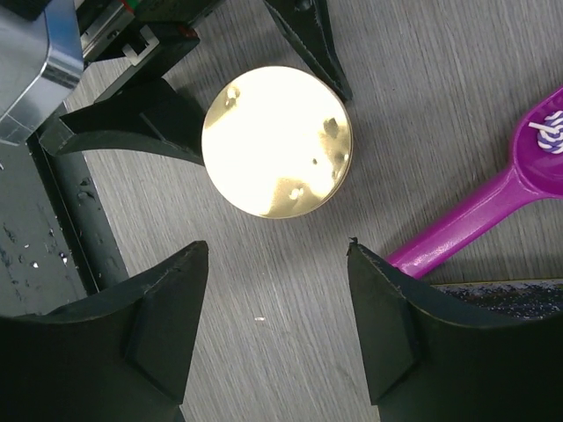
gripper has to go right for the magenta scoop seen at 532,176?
yes
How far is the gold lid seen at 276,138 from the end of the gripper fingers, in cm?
6.5 cm
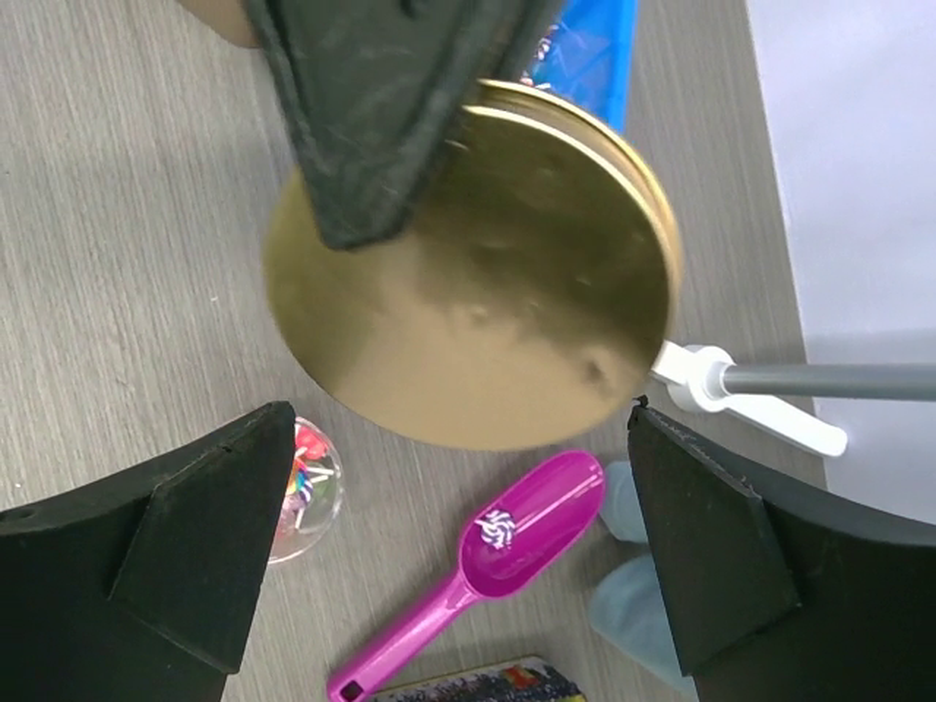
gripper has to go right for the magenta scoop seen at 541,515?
yes
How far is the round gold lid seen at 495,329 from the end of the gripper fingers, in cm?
4.1 cm
